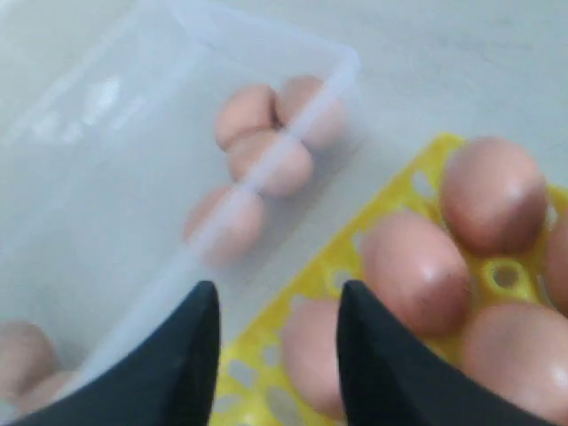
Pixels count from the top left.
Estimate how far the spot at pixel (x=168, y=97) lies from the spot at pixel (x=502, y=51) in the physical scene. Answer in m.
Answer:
0.293 m
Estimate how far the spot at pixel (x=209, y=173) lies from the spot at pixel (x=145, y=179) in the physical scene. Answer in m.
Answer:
0.065 m
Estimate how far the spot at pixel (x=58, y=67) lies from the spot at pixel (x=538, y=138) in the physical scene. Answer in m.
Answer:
0.567 m
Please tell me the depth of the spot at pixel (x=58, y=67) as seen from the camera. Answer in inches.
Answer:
22.9 in
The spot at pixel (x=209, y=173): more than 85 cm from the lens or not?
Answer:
no
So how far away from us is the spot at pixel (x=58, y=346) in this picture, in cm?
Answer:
31.2 cm
